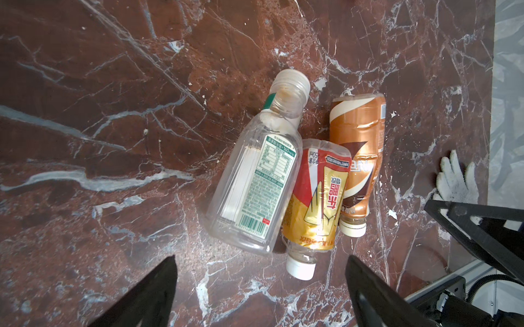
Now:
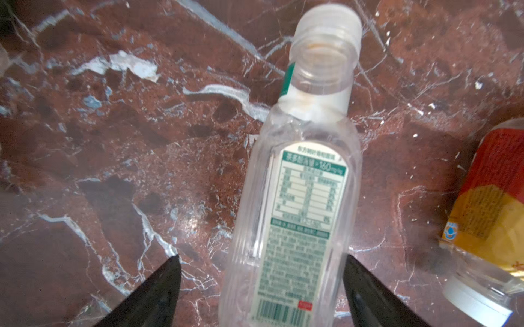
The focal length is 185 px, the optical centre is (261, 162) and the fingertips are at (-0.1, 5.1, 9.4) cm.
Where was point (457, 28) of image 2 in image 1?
[254, 84]
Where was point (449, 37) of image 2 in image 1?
[250, 91]
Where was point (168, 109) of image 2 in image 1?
out of view
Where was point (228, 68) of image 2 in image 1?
[54, 155]
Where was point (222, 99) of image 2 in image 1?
[55, 184]
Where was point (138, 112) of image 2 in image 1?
out of view
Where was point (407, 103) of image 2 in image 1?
[234, 143]
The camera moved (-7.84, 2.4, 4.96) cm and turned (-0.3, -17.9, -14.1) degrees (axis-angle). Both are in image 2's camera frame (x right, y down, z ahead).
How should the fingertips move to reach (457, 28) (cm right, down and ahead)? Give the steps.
Match in image 1: (254, 84)
Lens distortion: small
Corrected for the turn = (254, 84) rotated by (0.3, 17.9, 14.1) degrees = (334, 87)
Parallax in x = 334 − 457 = -123 px
Pixels from centre = 334 − 261 = 73 px
Depth = (focal length × move right − pixels from centre × move ahead) / parallax = (185 × (-7.84) − 73 × 4.96) / (-123) = (-1450.4 − 362.08) / (-123) = -1812.48 / (-123) = 14.7 cm
Right of the camera ≈ 15.7 cm
Down from the camera ≈ -10.1 cm
From the fingertips = (right, down, depth) − fingertips = (15.7, -10.1, 14.7) − (-0.1, 5.1, 9.4) = (15.8, -15.2, 5.3) cm
Between the fingers? no
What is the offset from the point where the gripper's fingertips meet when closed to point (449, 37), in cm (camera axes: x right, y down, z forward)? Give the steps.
Match in image 1: (250, 91)
Lens distortion: small
Corrected for the turn = (250, 91) rotated by (0.3, 17.9, 14.1) degrees = (327, 93)
Parallax in x = 327 − 449 = -122 px
Pixels from centre = 327 − 261 = 66 px
Depth = (focal length × move right − pixels from centre × move ahead) / parallax = (185 × (-7.84) − 66 × 4.96) / (-122) = (-1450.4 − 327.36) / (-122) = -1777.76 / (-122) = 14.6 cm
Right of the camera ≈ 14.9 cm
Down from the camera ≈ -9.4 cm
From the fingertips = (right, down, depth) − fingertips = (14.9, -9.4, 14.6) − (-0.1, 5.1, 9.4) = (15.0, -14.5, 5.2) cm
Between the fingers? no
